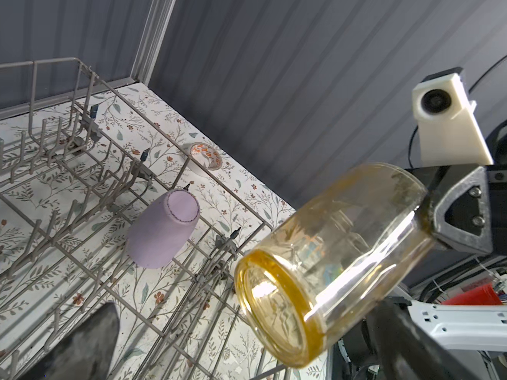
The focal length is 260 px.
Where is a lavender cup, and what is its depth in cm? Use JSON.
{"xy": [162, 231], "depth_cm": 32.6}
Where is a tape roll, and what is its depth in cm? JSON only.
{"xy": [206, 154], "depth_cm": 67.3}
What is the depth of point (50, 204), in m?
0.397
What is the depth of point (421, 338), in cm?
7.4
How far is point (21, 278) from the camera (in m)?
0.323
